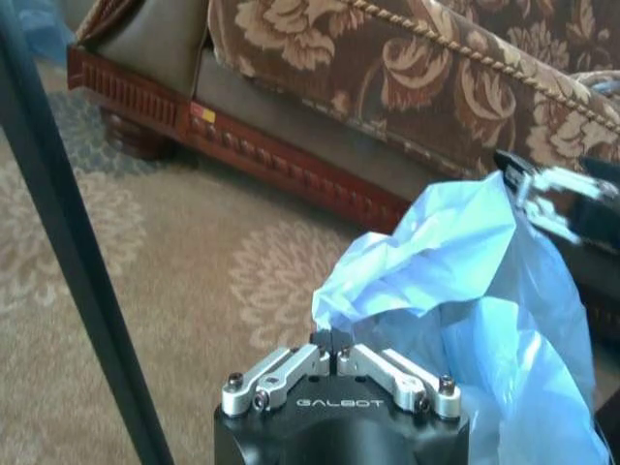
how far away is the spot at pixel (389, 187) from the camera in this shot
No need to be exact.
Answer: about 0.78 m
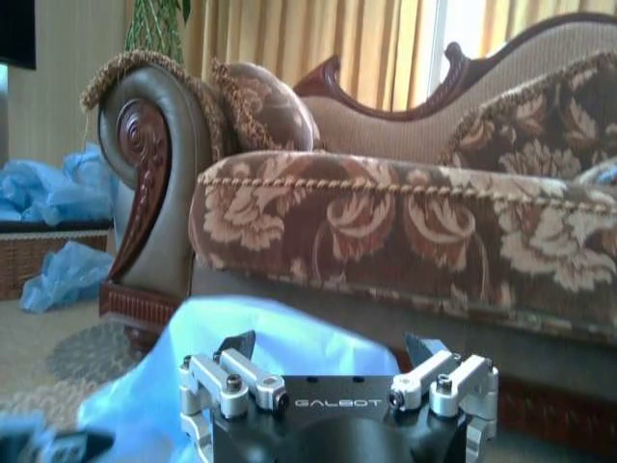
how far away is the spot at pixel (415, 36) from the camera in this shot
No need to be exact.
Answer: about 2.00 m
